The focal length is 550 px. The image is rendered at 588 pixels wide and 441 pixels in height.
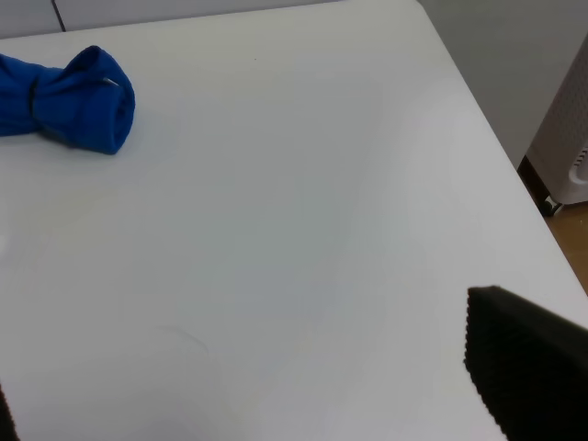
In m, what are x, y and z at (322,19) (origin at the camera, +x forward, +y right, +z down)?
(0.572, 0.032, -0.210)

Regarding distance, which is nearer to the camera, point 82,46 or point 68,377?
point 68,377

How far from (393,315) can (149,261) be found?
0.557 feet

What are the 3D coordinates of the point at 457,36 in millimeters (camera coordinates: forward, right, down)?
(639, 189, -215)

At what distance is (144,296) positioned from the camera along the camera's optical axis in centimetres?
36.7

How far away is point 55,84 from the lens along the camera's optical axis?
1.388ft

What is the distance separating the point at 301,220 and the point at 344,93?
153mm

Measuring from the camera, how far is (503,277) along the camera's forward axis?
1.215 ft

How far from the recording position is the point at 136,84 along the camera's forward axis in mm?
511

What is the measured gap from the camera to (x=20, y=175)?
0.44 metres

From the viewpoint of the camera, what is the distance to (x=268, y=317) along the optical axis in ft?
1.17

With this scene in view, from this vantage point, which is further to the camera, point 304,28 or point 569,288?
point 304,28

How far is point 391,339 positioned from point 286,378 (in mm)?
70

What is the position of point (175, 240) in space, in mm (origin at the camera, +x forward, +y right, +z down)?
(396, -84, 12)

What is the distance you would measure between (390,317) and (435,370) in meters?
0.04

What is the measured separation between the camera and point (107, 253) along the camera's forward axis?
39.0cm

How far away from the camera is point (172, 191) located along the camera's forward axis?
16.77 inches

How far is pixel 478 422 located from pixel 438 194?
0.17 metres

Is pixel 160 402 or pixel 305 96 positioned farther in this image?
pixel 305 96

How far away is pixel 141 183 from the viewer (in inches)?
16.99

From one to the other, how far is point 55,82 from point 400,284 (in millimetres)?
297
